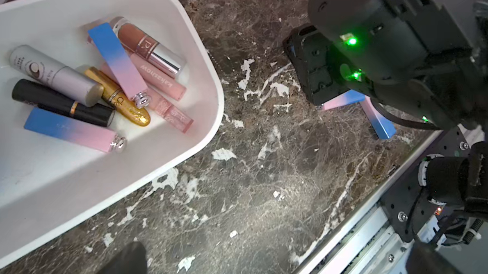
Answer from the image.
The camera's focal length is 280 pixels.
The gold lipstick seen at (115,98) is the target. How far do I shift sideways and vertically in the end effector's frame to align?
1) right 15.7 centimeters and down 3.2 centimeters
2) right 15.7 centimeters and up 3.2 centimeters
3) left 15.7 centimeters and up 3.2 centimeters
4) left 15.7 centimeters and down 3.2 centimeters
4
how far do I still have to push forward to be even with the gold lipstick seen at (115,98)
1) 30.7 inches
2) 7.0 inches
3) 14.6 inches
2
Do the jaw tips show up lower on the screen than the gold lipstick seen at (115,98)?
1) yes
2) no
1
